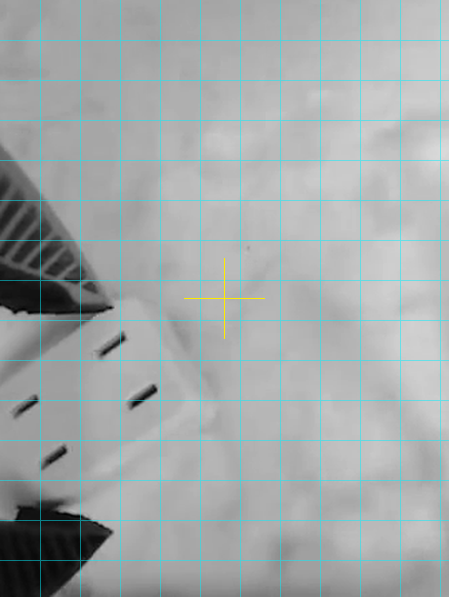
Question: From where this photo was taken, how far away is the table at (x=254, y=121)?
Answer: about 12.8 centimeters

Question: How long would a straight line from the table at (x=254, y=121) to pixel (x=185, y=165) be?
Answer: about 1.7 centimeters

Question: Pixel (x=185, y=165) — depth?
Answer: about 13.1 centimeters

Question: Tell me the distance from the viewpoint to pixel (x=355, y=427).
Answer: about 11.3 centimeters

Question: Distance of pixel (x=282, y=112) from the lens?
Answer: about 12.7 centimeters

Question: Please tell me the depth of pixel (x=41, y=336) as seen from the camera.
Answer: about 13.4 centimeters

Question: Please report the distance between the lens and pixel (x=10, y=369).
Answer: about 13.5 centimeters

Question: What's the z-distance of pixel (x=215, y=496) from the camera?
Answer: about 11.8 centimeters

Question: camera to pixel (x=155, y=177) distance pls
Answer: about 13.2 centimeters

